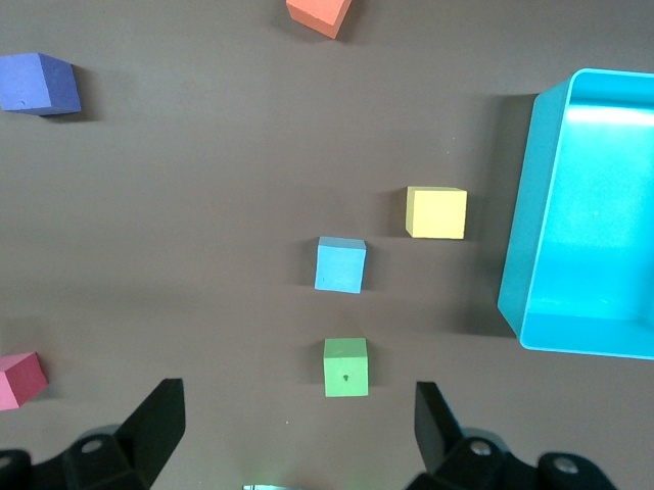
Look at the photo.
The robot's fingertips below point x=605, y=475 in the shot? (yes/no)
No.
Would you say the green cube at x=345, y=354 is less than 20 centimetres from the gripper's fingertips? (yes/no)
No.
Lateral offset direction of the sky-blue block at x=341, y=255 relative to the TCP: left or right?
I'm going with right.
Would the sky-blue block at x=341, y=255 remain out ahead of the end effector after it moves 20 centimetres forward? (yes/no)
Yes.
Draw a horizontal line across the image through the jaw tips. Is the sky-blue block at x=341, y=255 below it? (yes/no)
No.
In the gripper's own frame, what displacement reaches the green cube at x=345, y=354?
You'd move 3.7 centimetres to the right, 13.3 centimetres down and 36.9 centimetres forward.
